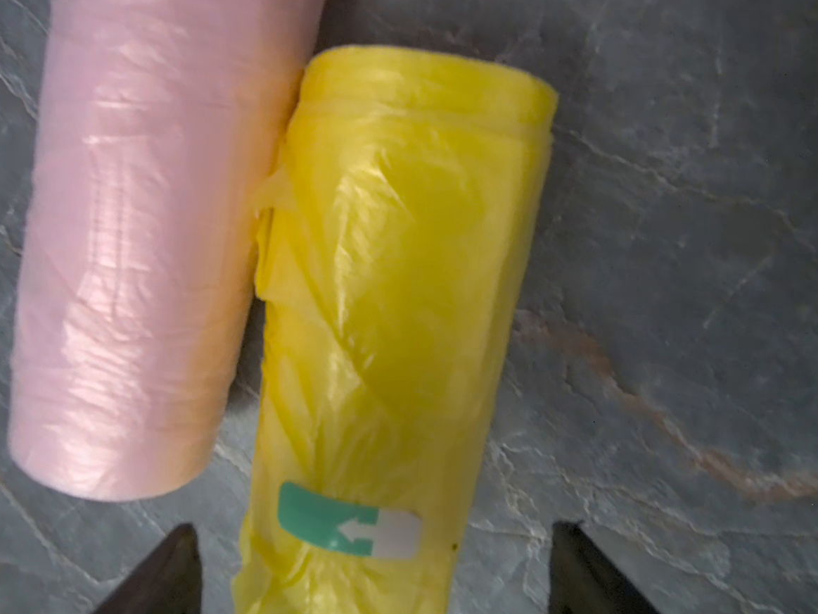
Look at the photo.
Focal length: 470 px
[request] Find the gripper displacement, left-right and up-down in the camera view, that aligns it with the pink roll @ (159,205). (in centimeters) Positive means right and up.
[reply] -4.1, 6.0
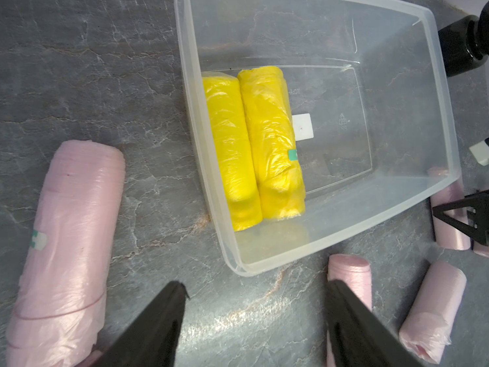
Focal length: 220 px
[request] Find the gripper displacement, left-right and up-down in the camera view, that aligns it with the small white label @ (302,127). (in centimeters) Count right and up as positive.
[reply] 6.6, 0.3
